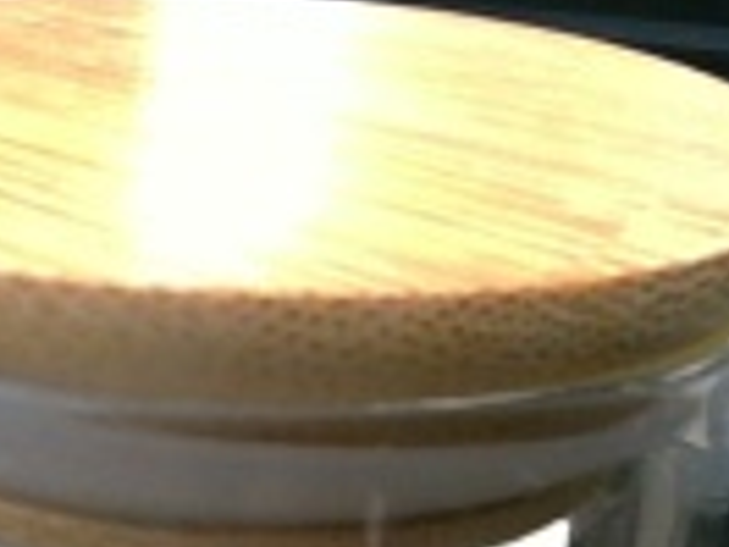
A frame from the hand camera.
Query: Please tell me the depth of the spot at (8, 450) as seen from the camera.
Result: Around 4.7 cm
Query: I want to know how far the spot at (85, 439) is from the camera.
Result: Around 4.6 cm
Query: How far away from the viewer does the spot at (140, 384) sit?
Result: Around 4.5 cm
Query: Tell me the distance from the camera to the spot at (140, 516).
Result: Around 4.8 cm
